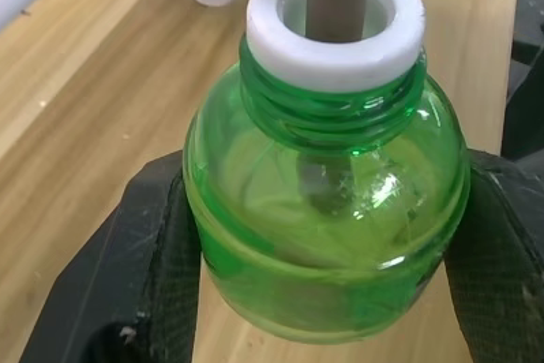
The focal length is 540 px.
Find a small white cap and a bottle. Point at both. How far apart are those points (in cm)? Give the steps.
Small white cap: at (363, 64), depth ≈ 5.9 cm
Bottle: at (326, 176), depth ≈ 6.8 cm
Offset across the image ≈ 1.4 cm
Depth offset = 6.8 − 5.9 = 0.9 cm
Distance = √(offset across the image² + depth offset²) = √(1.4² + 0.9²) = 1.7 cm
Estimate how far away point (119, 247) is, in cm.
6.6
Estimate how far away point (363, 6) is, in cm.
6.4
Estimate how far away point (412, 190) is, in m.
0.07
